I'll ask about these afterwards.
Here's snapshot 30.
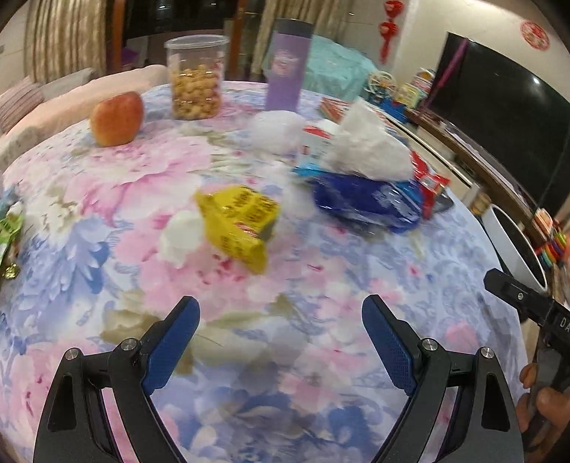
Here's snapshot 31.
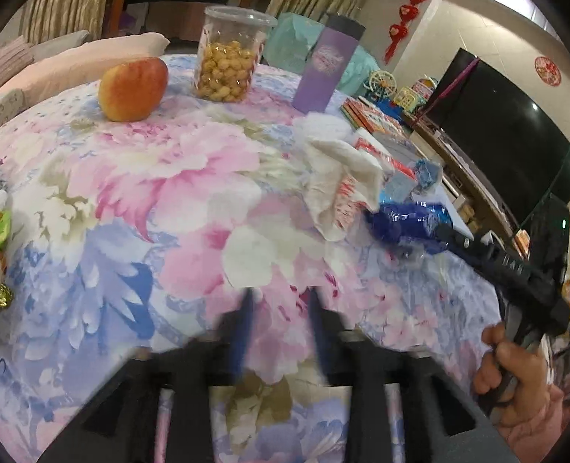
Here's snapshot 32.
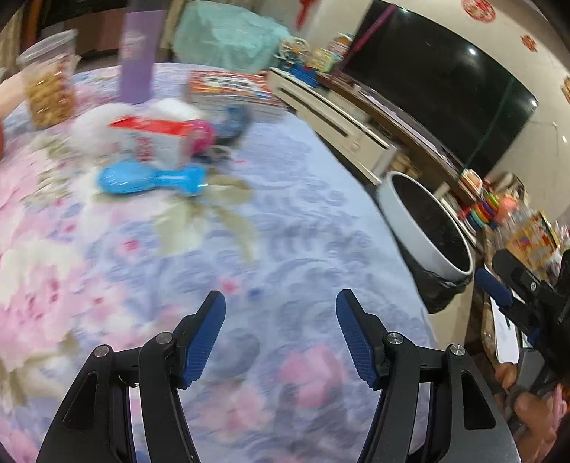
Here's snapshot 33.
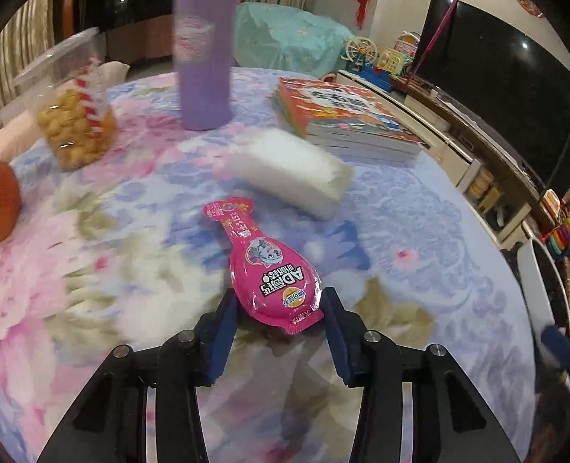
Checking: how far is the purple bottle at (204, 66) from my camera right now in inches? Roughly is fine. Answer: I'd estimate 7 inches.
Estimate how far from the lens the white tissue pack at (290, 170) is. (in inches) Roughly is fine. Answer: Around 6 inches.
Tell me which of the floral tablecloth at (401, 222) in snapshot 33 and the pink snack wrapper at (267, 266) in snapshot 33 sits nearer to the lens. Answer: The pink snack wrapper, I think.
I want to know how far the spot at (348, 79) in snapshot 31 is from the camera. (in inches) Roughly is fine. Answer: Maybe 61 inches.
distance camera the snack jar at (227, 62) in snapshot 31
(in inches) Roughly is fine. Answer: Around 10 inches.
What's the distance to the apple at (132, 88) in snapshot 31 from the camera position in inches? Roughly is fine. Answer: The apple at (132, 88) in snapshot 31 sits about 7 inches away.
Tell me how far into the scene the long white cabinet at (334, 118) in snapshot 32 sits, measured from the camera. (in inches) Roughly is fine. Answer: The camera is 51 inches from the long white cabinet at (334, 118) in snapshot 32.
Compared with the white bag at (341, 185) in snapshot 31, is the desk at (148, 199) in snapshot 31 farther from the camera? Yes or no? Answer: No
